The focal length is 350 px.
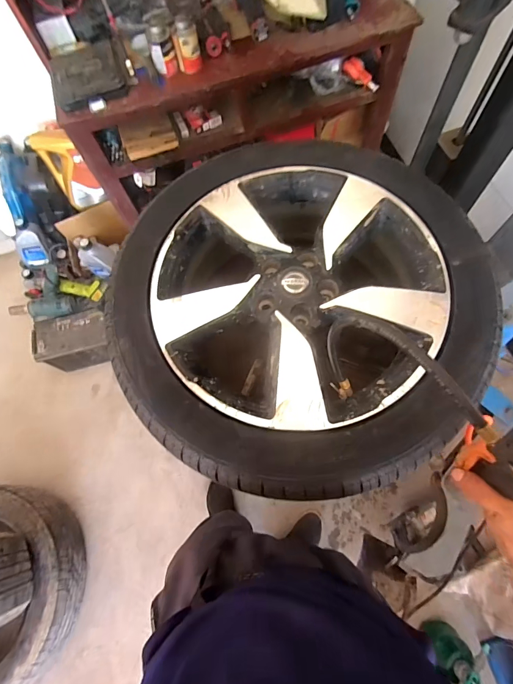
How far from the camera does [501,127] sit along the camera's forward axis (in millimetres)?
729

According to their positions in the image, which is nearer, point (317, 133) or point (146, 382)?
point (146, 382)

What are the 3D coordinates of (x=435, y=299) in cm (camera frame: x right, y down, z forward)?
(28.3, -6.7, 55.2)

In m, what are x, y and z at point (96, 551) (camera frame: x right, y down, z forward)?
(-0.587, 0.768, 1.277)

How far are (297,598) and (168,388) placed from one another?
310mm

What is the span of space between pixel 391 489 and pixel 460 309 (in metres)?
0.963

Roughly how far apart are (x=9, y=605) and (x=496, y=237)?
148.2 cm

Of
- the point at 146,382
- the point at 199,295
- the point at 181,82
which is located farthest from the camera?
the point at 181,82

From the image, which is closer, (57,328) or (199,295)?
(199,295)

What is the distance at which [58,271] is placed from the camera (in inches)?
54.51

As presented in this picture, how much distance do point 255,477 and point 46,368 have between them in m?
1.330

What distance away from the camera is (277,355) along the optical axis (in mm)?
542

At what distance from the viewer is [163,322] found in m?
0.572

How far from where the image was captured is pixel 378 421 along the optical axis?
19.35 inches

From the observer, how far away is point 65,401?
143.9cm

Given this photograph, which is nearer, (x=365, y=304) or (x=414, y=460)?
(x=414, y=460)

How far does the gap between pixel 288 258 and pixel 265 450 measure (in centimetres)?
32.6

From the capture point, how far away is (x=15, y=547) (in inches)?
37.56

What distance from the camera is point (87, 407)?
1.424m

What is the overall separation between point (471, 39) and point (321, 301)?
0.567 m

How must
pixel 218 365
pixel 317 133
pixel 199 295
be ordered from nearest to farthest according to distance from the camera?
1. pixel 199 295
2. pixel 218 365
3. pixel 317 133

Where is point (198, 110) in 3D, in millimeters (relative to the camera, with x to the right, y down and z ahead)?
(-189, -759, 1141)

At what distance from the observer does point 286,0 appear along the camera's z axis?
2.019ft
